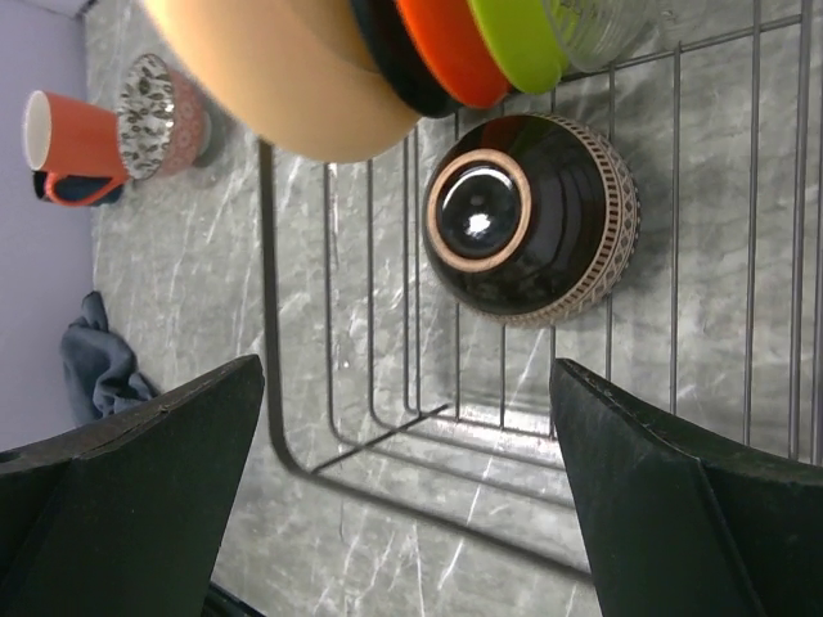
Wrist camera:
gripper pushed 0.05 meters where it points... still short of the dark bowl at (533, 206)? yes
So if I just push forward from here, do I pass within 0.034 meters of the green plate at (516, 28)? no
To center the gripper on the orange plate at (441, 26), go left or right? right
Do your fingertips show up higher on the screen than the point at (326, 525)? yes
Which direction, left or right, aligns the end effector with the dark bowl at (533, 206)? right
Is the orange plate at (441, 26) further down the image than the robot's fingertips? no
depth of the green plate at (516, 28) approximately 0.193 meters
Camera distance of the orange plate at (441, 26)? approximately 0.199 meters
